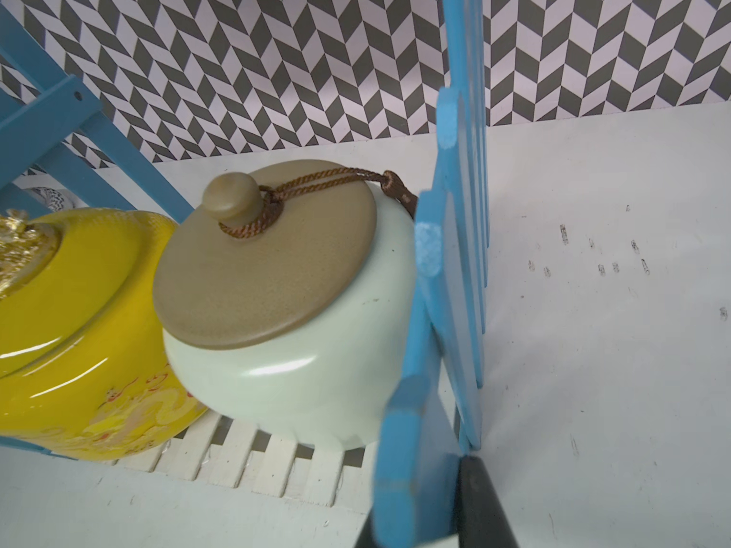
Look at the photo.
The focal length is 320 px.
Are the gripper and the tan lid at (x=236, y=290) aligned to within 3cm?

No.

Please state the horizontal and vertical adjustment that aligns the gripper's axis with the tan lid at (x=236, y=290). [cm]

Left by 7.1cm and up by 3.3cm.

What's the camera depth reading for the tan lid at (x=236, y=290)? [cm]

12.0cm.

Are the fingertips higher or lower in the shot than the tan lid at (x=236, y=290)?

Lower.

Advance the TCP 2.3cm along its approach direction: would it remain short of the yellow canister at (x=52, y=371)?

Yes.

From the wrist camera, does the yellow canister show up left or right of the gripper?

Left.

